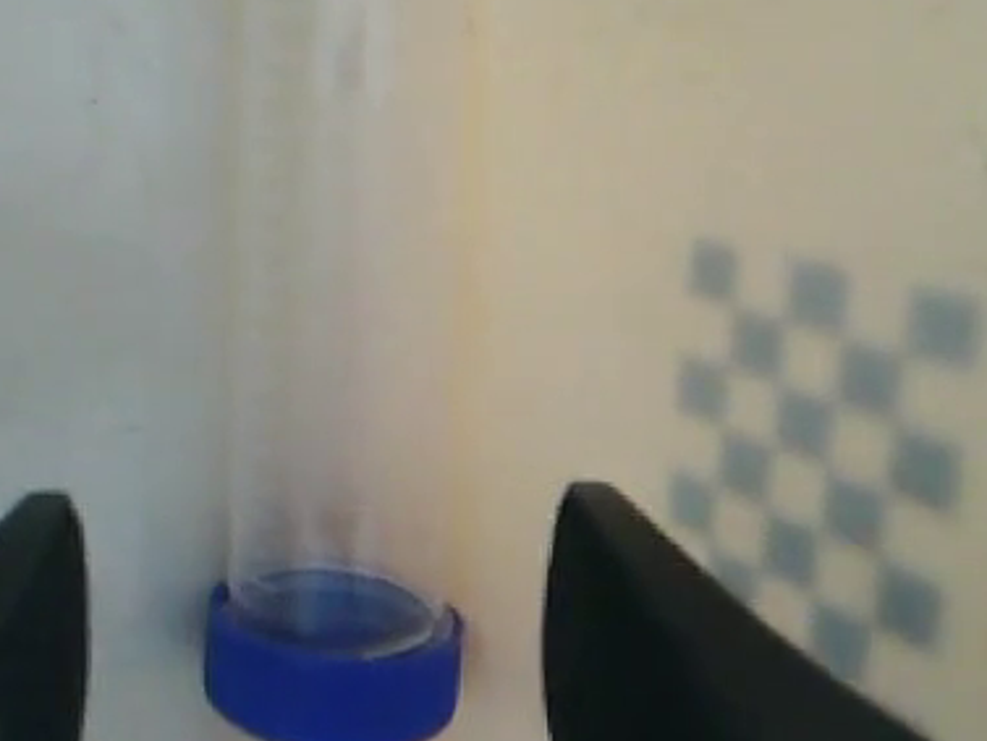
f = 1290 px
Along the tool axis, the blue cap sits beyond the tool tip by 2.9 cm.
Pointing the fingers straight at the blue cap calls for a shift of 0.0 cm to the left and 3.8 cm down.
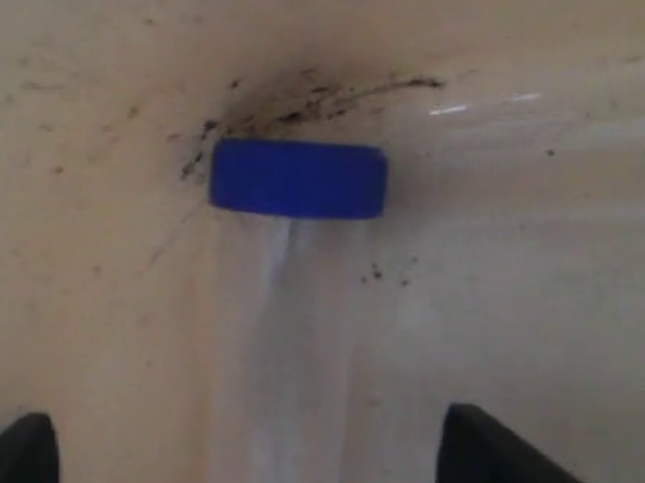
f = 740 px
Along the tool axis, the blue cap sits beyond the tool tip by 2.3 cm.
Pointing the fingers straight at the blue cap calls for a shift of 1.1 cm to the right and 4.1 cm up.
